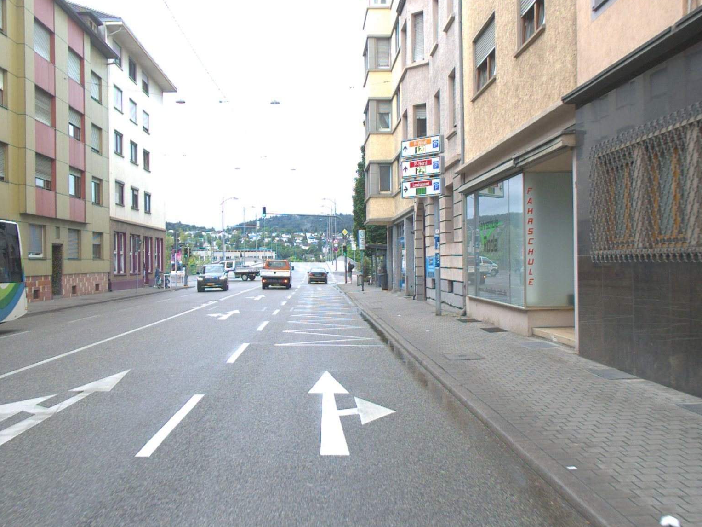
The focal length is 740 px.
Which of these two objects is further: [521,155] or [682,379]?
[521,155]

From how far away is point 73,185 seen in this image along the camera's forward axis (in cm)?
3991

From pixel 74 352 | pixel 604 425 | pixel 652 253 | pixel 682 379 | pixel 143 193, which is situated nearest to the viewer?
pixel 604 425

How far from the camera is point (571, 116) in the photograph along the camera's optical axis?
11911mm

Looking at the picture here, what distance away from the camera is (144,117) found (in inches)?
2199

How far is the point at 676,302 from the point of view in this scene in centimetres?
855

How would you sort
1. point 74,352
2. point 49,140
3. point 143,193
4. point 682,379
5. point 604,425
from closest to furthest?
1. point 604,425
2. point 682,379
3. point 74,352
4. point 49,140
5. point 143,193

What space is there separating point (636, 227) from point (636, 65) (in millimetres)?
1928

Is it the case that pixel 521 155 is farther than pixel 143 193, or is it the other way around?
pixel 143 193

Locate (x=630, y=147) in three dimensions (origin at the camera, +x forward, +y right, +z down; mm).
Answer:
(9596, 3588, -1419)

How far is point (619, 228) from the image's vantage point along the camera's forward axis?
10.2m

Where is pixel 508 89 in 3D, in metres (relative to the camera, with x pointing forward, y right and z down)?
(15.96, 3.37, -3.55)

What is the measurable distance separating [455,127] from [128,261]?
33079 millimetres

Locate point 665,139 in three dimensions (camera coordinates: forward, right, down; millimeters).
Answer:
(8673, 3645, -1371)

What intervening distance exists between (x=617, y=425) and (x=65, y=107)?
35211 millimetres

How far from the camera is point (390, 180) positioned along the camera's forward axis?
3945 cm

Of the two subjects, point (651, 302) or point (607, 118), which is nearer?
point (651, 302)

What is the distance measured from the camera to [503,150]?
622 inches

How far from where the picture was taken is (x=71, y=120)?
38.3m

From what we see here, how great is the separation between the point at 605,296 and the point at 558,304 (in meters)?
4.01

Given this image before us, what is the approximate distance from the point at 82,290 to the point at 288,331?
85.1 ft

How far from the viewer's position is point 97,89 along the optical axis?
4385 cm

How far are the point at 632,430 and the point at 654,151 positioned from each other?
355 cm
